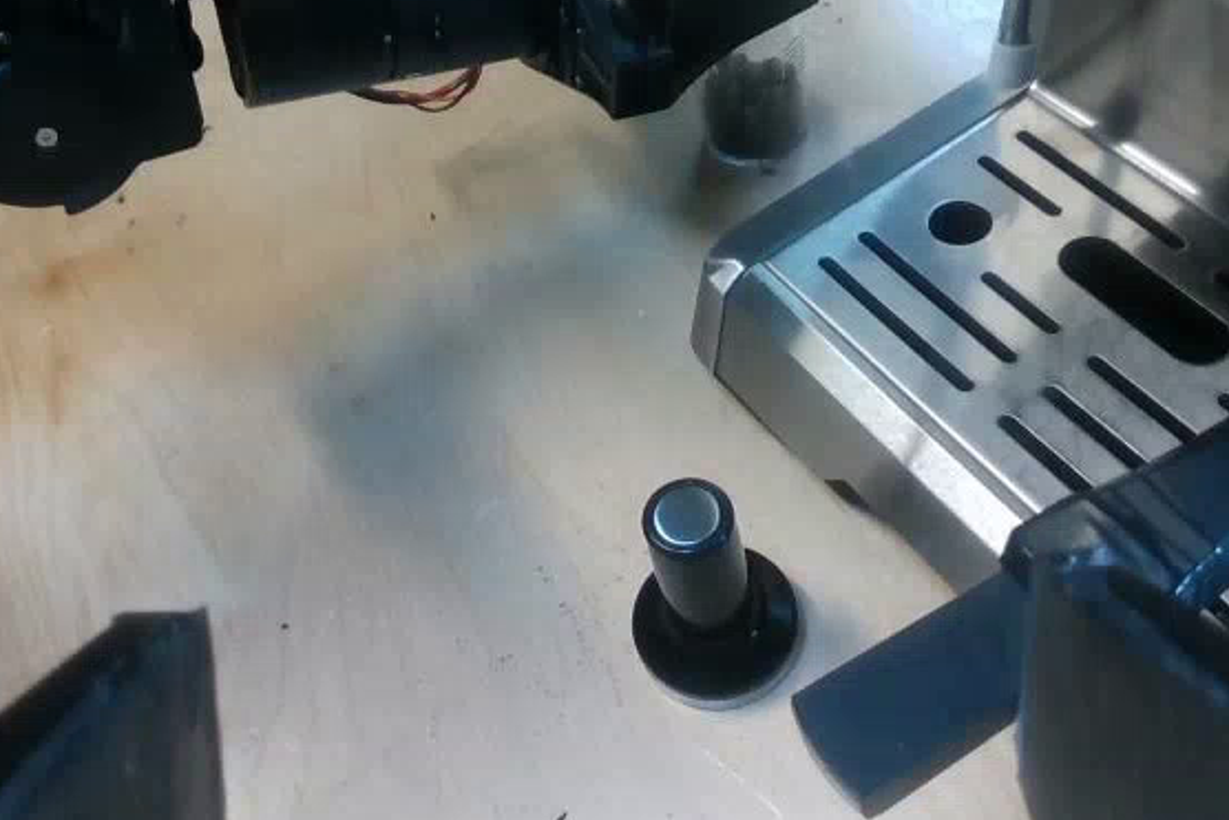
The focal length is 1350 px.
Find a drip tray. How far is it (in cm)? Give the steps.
Location: (1022, 319)
Edge pixels: (792, 447), (1194, 206)
Size in pixels = √((1194 − 792)² + (447 − 206)²) = 469 px
Real size ≈ 13.7 cm
Distance from the camera = focal length × real size / size in pixels = 1350 × 13.7 / 469 = 39.4 cm
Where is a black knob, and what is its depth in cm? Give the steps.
Location: (717, 624)
Edge pixels: (636, 644), (761, 556)
Size in pixels = √((761 − 636)² + (644 − 556)²) = 153 px
Real size ≈ 4.6 cm
Distance from the camera = focal length × real size / size in pixels = 1350 × 4.6 / 153 = 40.6 cm
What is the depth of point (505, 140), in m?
0.564
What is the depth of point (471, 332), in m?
0.503
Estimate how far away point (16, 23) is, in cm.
35.5
